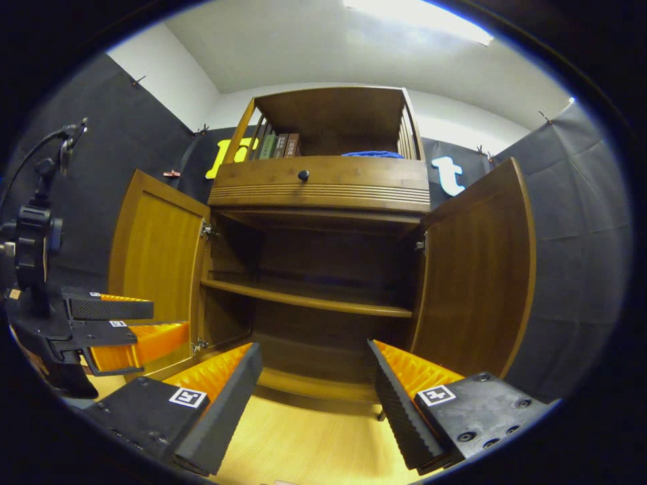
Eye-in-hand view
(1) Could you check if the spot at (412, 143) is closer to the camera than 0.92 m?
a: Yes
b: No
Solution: a
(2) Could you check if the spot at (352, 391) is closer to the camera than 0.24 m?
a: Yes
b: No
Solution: b
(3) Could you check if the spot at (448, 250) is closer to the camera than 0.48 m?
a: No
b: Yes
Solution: b
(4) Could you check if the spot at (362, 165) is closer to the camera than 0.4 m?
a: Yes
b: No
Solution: b
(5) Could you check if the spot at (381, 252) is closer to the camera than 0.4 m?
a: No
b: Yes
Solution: a
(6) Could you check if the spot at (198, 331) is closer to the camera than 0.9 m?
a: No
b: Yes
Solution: b
